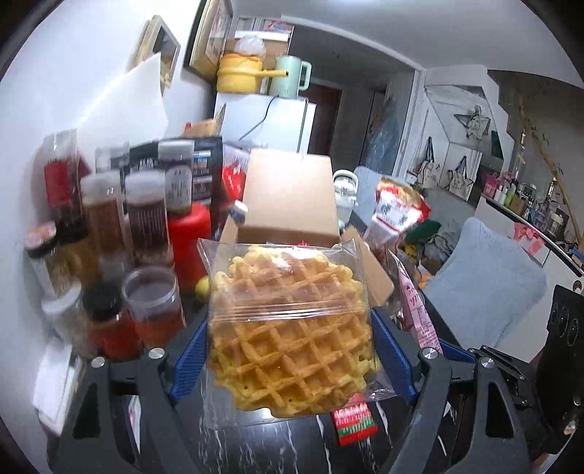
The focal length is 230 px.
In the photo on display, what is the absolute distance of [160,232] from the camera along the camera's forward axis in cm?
27.1

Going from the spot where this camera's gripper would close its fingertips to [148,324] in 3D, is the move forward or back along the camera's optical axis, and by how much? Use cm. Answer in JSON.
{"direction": "forward", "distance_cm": 10.7}

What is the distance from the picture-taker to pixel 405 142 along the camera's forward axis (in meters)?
1.760

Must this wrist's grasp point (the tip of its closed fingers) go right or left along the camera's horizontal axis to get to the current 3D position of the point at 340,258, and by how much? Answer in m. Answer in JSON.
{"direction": "right", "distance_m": 0.028}

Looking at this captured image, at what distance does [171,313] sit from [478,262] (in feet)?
3.004

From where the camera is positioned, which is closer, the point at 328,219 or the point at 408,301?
the point at 408,301

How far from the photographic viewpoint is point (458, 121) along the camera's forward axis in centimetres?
166.8

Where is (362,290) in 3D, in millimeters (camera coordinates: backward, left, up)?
(-112, -37, -23)

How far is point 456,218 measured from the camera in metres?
1.871

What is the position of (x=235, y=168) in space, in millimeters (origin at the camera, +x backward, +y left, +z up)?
(-633, 166, 234)

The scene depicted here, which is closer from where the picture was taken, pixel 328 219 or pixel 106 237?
pixel 106 237

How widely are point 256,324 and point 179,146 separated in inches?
11.42

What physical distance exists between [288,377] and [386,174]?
7.679ft

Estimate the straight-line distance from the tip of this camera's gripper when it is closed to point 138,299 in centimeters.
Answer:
22.7

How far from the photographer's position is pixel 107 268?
233 millimetres

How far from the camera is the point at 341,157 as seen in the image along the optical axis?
3.500m

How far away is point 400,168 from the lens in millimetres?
1883

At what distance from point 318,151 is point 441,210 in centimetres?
249.9

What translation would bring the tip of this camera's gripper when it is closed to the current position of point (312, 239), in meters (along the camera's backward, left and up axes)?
(-0.386, -0.051, 0.052)

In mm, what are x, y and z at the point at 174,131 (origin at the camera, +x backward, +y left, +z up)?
(-674, 435, 429)

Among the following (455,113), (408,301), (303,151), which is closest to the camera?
(408,301)

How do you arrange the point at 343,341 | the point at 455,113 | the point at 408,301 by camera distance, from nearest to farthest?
the point at 343,341 < the point at 408,301 < the point at 455,113

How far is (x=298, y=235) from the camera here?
50.7 cm

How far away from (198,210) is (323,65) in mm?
3233

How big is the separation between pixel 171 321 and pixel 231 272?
22.2cm

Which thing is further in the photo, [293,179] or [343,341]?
[293,179]

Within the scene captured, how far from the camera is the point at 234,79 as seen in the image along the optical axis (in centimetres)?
82.3
